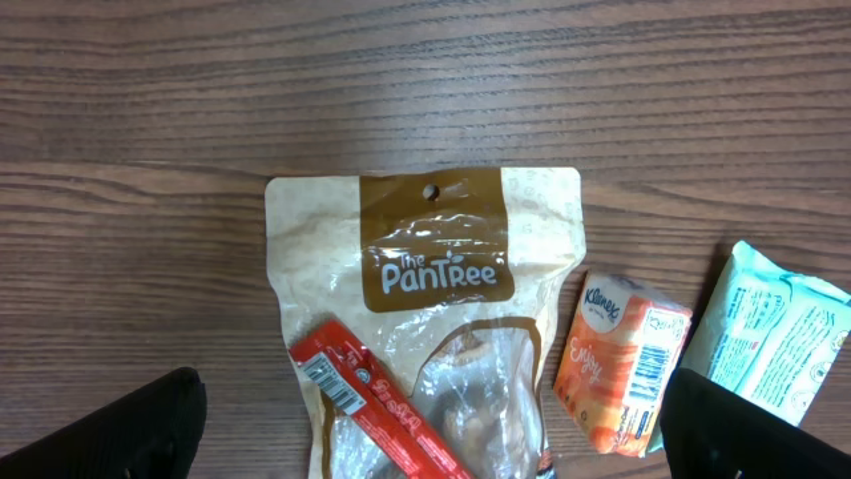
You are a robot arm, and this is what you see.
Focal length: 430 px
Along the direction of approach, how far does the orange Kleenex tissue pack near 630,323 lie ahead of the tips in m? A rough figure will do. 0.08
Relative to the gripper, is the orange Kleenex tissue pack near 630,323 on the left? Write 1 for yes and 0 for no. 0
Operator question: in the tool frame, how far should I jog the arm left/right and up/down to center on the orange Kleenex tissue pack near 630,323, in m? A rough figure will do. right: 0.09, then down: 0.04
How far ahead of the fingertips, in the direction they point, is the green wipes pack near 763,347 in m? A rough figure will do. 0.11
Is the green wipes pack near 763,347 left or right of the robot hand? right
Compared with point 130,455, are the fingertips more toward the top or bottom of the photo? top
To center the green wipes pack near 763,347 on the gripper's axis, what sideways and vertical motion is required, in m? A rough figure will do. right: 0.18, then down: 0.08
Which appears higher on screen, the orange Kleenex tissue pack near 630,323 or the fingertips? the orange Kleenex tissue pack near 630,323
